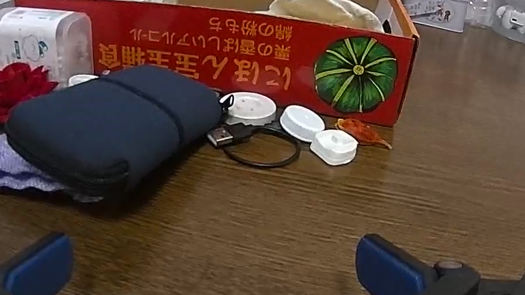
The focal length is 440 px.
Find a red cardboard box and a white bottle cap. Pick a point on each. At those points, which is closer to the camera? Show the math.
Red cardboard box: pixel (213, 38), depth ≈ 30.6 cm
White bottle cap: pixel (333, 146), depth ≈ 26.2 cm
Compare the depths: 26.2 < 30.6
Closer to the camera: white bottle cap
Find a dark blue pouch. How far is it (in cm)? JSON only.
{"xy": [103, 132], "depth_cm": 19.0}
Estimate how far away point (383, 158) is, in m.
0.270
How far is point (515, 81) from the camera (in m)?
0.425
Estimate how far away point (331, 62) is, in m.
0.291
